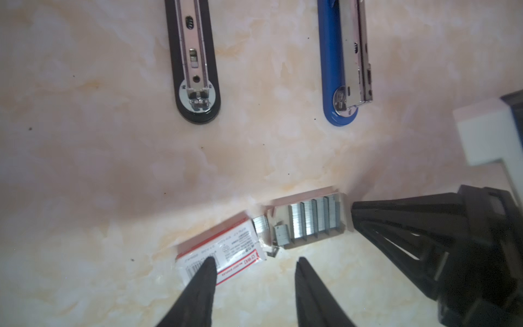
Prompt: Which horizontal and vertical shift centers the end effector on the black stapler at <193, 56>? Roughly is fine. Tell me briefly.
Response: Translate 42 mm left and 93 mm up.

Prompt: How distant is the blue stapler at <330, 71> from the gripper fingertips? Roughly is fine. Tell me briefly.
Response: About 174 mm.

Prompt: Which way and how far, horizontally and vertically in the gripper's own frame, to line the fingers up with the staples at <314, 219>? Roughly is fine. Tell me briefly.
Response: Move 61 mm right and 42 mm down.

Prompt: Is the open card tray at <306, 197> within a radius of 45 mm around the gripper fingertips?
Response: No

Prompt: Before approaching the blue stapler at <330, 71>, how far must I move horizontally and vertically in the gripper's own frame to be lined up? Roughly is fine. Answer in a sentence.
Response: It's 75 mm right and 83 mm up in the gripper's frame.

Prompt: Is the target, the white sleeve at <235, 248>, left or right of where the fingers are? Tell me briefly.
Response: Should be left.

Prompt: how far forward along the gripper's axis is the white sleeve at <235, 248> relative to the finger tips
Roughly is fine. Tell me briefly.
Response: Around 49 mm to go.

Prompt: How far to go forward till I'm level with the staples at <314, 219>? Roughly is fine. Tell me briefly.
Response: 79 mm from the fingertips.

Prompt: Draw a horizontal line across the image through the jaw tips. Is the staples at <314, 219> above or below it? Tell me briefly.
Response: In the image, the staples at <314, 219> is above the jaw tips.

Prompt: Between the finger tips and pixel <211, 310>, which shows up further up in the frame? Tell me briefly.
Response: The finger tips are further up in the frame.

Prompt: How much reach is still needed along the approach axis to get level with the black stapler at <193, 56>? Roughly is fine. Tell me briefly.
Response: Still 87 mm.

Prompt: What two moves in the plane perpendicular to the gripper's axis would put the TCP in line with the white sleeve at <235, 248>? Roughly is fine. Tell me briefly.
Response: Go 16 mm left and 45 mm down.

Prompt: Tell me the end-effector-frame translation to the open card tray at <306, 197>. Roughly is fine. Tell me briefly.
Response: You'd move 53 mm right, 24 mm down and 90 mm forward.

